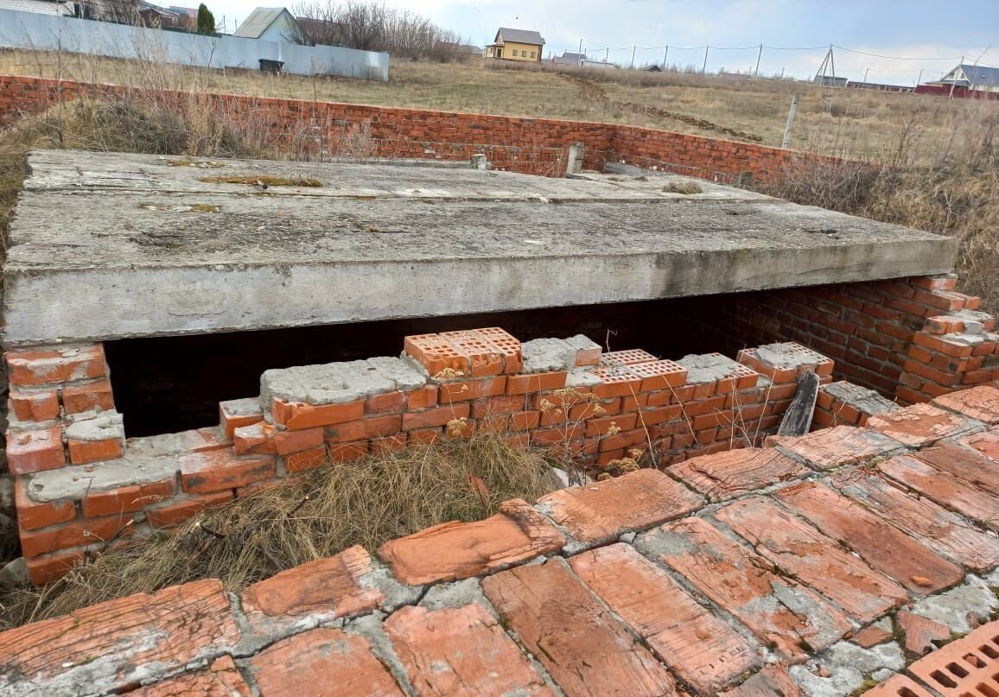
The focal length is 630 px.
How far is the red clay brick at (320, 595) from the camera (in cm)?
136.3
